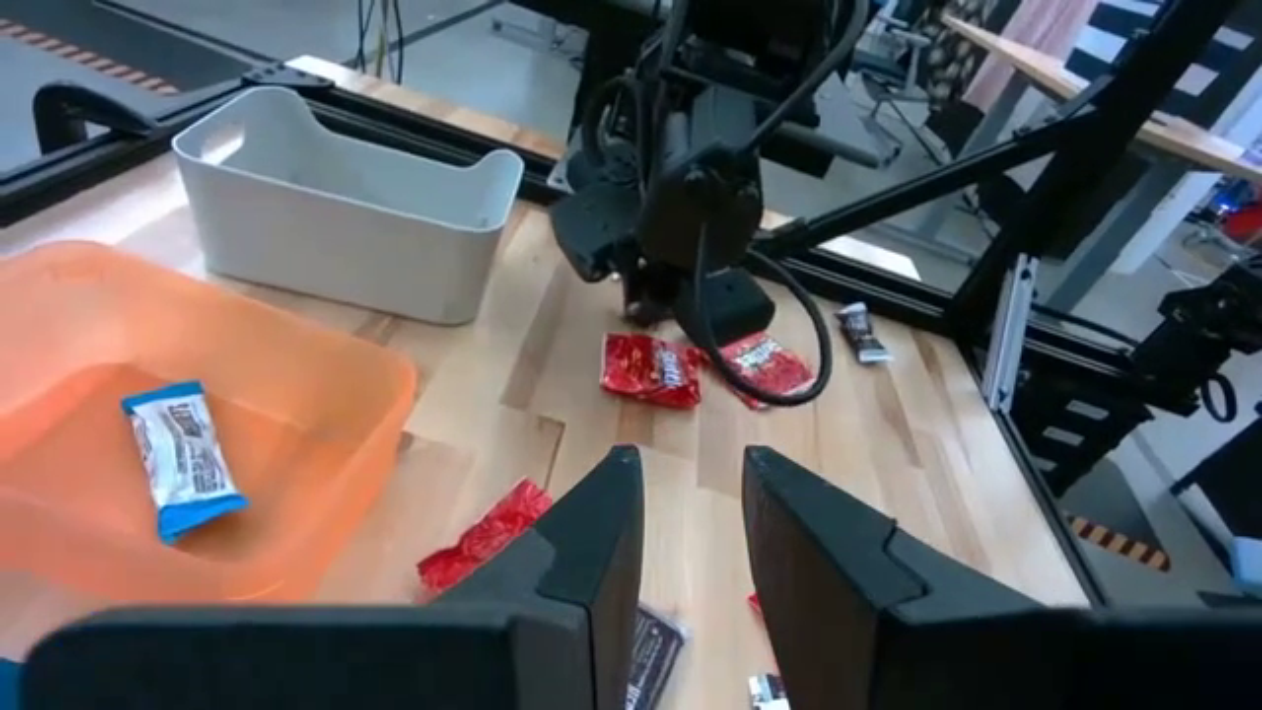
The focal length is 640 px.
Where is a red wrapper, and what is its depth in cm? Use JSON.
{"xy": [651, 365], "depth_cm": 45.4}
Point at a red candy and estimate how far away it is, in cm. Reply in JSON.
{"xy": [770, 365], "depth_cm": 50.5}
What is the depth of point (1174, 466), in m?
2.232
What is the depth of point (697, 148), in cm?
29.1
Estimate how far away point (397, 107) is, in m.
0.650
